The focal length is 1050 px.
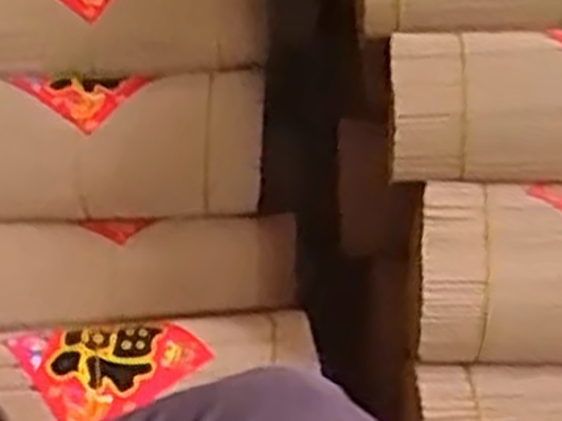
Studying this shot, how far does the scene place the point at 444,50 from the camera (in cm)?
76.0

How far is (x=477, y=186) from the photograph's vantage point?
753mm

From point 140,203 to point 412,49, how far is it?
11.26 inches

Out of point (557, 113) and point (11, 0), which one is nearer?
point (557, 113)

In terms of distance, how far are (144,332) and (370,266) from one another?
0.808ft

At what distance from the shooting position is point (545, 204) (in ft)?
2.485

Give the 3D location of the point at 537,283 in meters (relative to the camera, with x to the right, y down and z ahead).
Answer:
(0.176, 0.050, 0.728)

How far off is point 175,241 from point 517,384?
0.314 meters

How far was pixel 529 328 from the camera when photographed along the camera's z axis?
0.741 m

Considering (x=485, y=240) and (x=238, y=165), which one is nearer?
(x=485, y=240)

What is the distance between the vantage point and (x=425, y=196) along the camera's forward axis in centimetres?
75.3

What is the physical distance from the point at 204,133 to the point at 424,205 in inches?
9.52

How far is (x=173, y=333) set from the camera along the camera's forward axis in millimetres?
789

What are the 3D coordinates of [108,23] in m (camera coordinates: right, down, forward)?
(-0.153, -0.166, 0.925)

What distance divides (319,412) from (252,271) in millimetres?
469

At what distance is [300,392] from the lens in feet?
1.392

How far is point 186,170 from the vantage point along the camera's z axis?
2.990 feet

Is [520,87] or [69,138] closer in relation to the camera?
[520,87]

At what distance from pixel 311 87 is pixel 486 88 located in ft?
1.348

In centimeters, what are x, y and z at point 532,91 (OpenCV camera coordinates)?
(18.1, -8.6, 75.6)

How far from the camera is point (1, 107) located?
3.041ft
